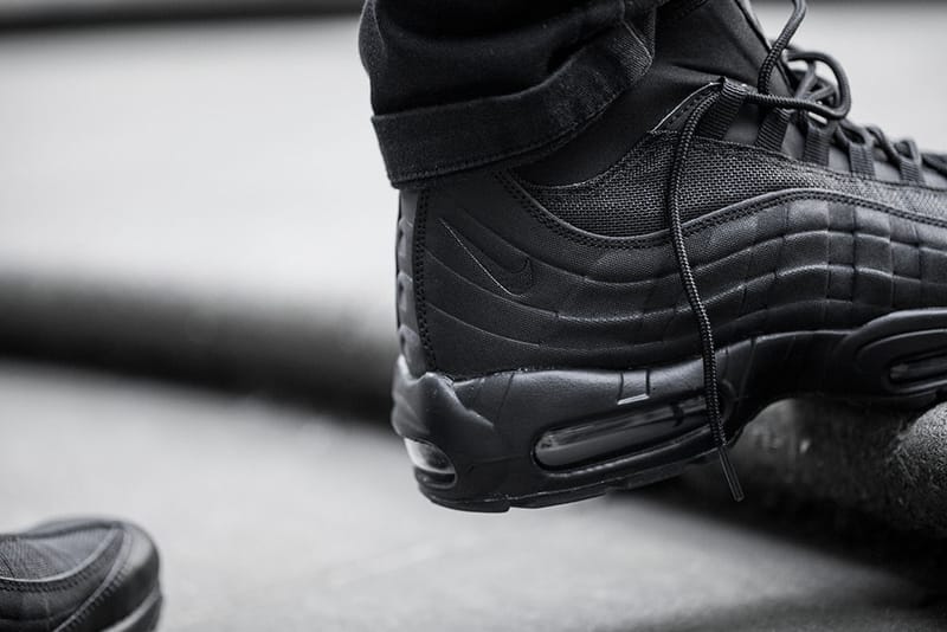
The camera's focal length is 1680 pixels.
[request] Report the longest visible dimension of the nike swoosh logo near (494, 256). (Unit: cm) Number only.
[reply] 4.1
[request] Report the longest visible dimension of the visible air unit bubble near (619, 433). (Unit: cm) Number only.
[reply] 6.5
